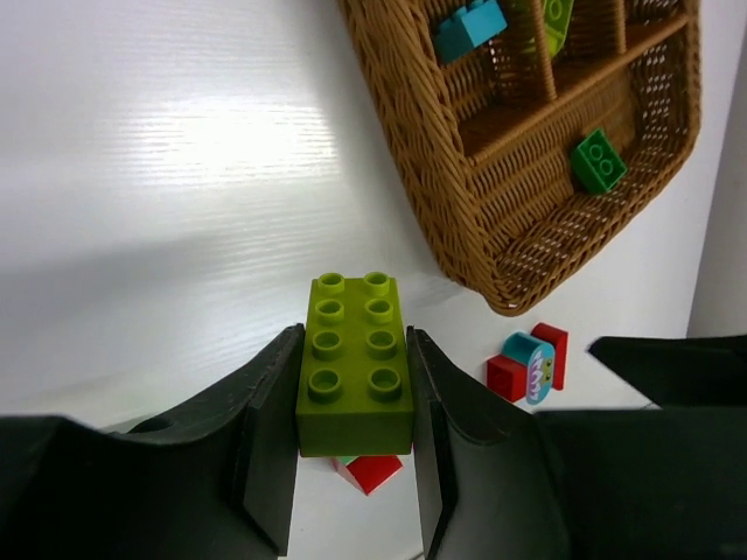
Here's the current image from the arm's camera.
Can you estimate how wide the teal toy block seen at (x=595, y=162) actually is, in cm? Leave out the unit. 4.0
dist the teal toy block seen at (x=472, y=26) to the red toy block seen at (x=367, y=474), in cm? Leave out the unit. 29.8
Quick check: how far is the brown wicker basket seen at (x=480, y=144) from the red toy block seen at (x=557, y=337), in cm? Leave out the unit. 22.8
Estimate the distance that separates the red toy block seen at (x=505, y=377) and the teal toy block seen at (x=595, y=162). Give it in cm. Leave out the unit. 20.5
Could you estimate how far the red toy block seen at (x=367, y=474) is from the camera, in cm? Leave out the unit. 31.5
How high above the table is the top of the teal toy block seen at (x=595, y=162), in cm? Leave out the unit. 3.9
